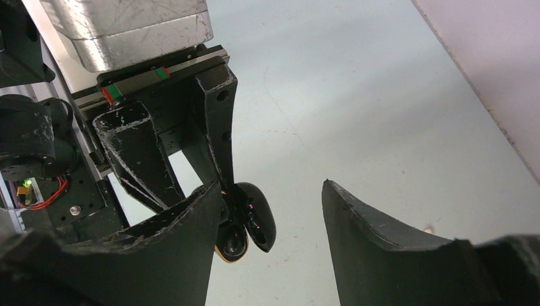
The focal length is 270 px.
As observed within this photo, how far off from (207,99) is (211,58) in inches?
0.89

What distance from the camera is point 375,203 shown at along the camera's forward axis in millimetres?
485

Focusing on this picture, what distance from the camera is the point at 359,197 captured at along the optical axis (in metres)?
0.483

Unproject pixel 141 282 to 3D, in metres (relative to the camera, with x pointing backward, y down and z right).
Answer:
(-0.059, 0.028, -0.029)

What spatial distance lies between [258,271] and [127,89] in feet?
1.235

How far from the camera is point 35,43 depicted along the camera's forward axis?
0.183m

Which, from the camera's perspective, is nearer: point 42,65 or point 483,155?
point 42,65

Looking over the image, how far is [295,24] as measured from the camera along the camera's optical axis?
547mm

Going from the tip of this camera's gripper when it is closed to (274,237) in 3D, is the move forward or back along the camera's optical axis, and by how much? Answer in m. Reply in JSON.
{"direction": "forward", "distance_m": 0.029}

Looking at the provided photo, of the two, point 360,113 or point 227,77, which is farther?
point 360,113

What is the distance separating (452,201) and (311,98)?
327mm

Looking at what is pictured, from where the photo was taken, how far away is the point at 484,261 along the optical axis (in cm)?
4.0

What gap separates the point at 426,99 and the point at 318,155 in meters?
0.265

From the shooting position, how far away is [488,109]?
0.577 meters

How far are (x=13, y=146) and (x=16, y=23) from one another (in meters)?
0.190

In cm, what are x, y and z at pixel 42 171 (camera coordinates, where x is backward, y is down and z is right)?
(-34.4, 2.2, -29.1)

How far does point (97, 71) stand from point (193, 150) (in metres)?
0.111

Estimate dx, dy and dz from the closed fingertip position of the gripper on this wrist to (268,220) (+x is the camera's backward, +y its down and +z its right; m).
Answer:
(-0.024, 0.025, -0.002)

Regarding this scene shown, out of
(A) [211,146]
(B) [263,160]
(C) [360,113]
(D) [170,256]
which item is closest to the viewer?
(D) [170,256]

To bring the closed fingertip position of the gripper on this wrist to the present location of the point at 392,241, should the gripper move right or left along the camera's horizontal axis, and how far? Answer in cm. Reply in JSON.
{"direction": "right", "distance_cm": 3.1}

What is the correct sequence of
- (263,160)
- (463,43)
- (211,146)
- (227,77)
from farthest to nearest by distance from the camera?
(463,43)
(263,160)
(211,146)
(227,77)

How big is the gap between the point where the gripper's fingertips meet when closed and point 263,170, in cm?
32.0

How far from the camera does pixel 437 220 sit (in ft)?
1.623

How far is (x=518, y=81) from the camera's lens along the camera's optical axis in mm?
512

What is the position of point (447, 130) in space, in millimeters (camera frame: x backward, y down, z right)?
(-544, -48, 350)

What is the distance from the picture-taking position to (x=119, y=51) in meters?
0.080
